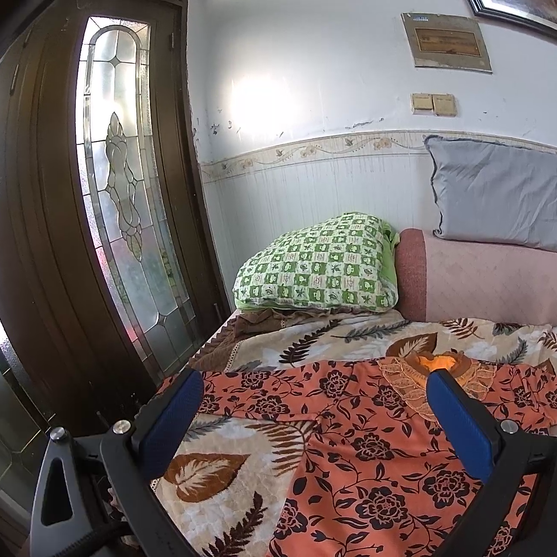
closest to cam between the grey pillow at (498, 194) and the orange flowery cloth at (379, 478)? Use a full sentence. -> In this photo, of the grey pillow at (498, 194) and the orange flowery cloth at (379, 478), the one closer to the camera is the orange flowery cloth.
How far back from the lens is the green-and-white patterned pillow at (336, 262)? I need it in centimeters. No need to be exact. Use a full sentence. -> The green-and-white patterned pillow at (336, 262) lies at roughly 77 cm from the camera.
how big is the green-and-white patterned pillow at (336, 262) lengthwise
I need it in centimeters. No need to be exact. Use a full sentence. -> The actual length of the green-and-white patterned pillow at (336, 262) is close to 49 cm.
